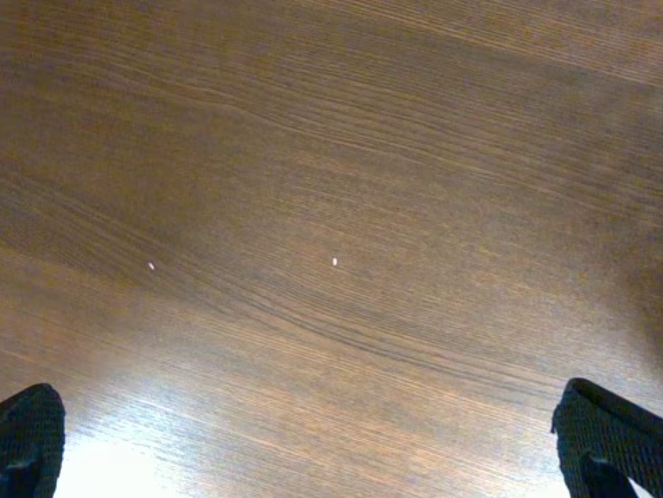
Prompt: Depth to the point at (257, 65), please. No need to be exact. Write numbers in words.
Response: thirty-eight centimetres

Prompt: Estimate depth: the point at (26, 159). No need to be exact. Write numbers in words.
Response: forty-one centimetres

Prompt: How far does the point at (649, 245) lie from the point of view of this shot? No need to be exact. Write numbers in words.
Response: thirty-five centimetres

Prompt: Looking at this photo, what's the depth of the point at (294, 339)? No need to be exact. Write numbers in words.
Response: thirty-nine centimetres

